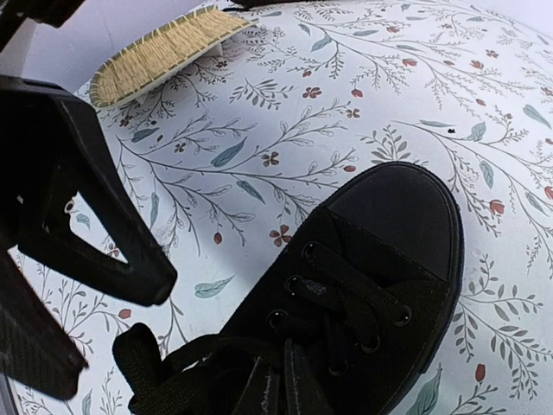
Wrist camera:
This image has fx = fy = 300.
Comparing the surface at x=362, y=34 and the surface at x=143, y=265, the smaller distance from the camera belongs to the surface at x=143, y=265.
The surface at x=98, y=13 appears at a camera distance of 401 mm.
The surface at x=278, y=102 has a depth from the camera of 245 mm.
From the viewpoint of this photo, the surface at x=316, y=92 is 242 mm away.
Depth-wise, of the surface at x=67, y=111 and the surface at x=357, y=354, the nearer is the surface at x=67, y=111.
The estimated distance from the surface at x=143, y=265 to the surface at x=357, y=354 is 84 mm.
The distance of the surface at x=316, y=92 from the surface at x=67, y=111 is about 204 mm.
